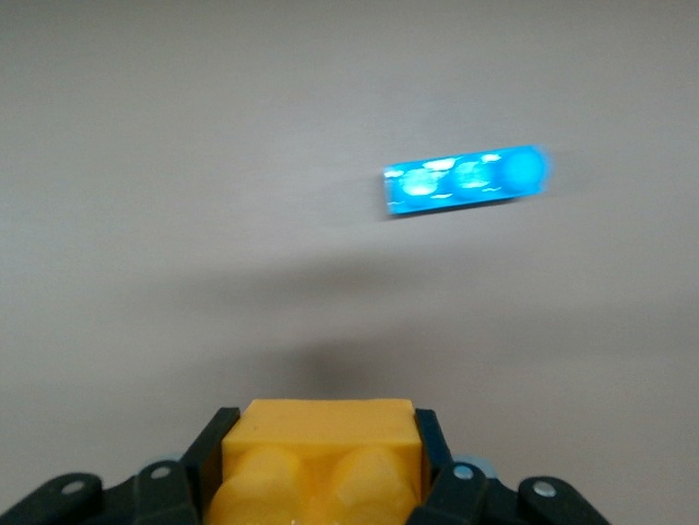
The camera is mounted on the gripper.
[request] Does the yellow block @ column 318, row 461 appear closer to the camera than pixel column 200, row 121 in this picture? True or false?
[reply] true
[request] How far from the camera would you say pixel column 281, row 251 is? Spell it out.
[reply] three hundred eight millimetres
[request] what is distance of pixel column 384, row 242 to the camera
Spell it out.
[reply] three hundred eight millimetres
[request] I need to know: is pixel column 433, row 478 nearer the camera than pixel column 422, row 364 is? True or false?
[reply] true
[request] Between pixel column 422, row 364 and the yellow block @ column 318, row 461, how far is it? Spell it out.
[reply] two hundred one millimetres
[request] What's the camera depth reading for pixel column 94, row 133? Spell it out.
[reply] two hundred ninety-nine millimetres
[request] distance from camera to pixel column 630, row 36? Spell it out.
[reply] two hundred ninety-five millimetres
